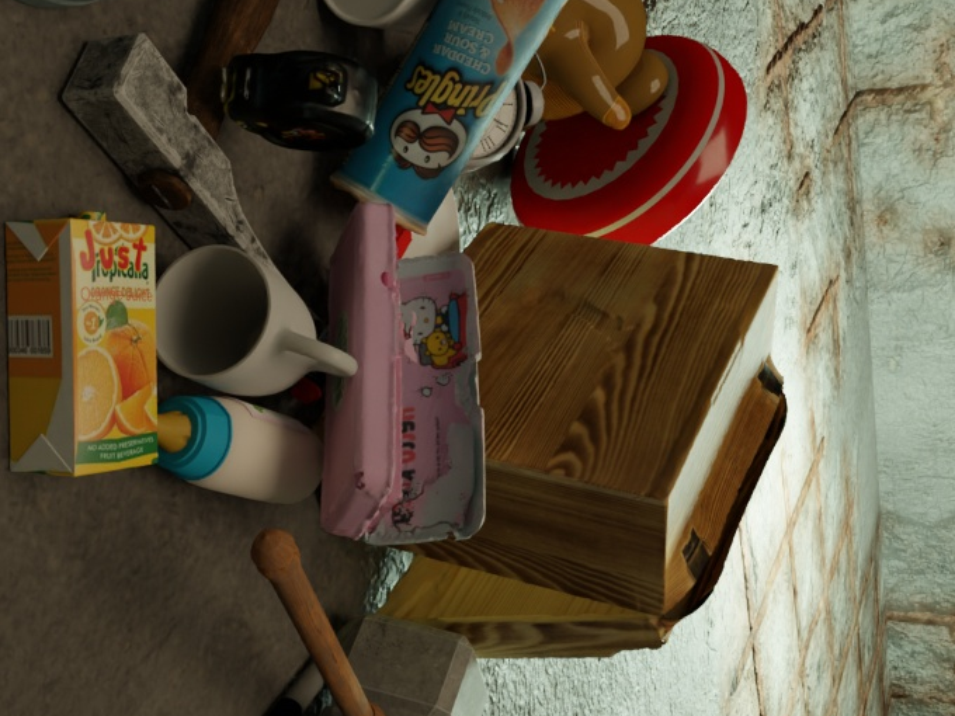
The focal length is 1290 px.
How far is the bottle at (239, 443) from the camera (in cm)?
69.8
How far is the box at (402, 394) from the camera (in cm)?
75.3
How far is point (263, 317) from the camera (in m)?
0.66
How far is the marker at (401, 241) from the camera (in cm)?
82.8
